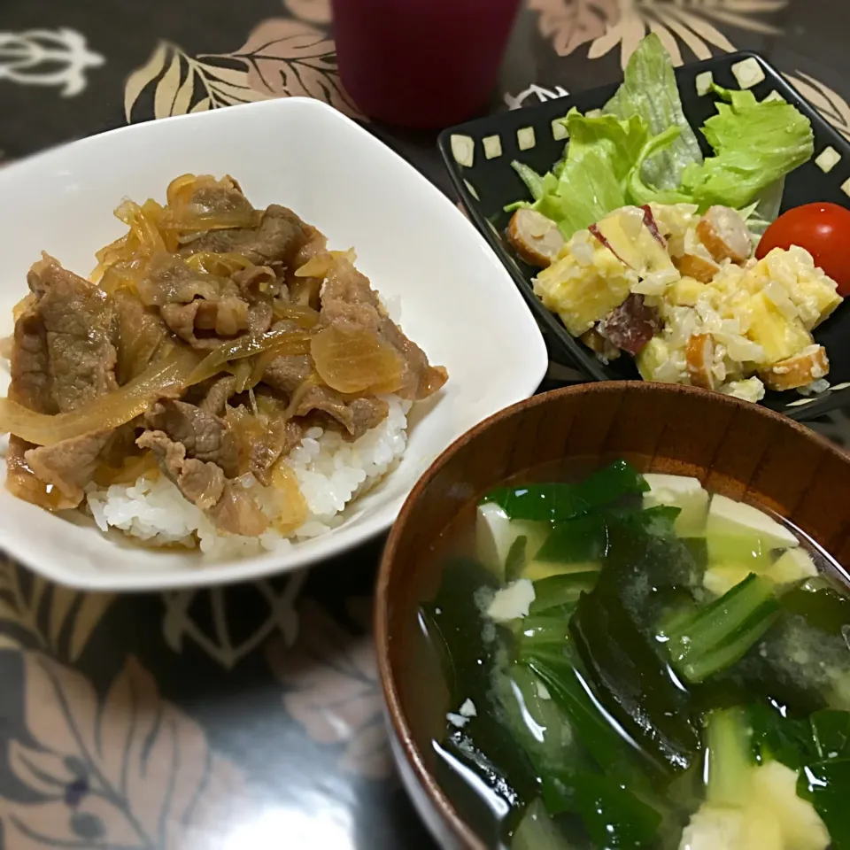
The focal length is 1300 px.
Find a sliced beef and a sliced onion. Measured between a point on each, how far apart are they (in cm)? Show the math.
Sliced beef: at (63, 342), depth: about 34.5 cm
Sliced onion: at (249, 351), depth: about 35.3 cm
Difference across the image: about 4.8 cm
Depth difference = 35.3 - 34.5 = 0.8 cm
Total distance = sqrt(difference across the image^2 + depth difference^2) = sqrt(4.8^2 + 0.8^2) = 4.9 cm
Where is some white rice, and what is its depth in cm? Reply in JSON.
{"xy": [310, 467], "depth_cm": 35.8}
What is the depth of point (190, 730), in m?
0.333
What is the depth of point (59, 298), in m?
0.343
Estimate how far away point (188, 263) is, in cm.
36.5
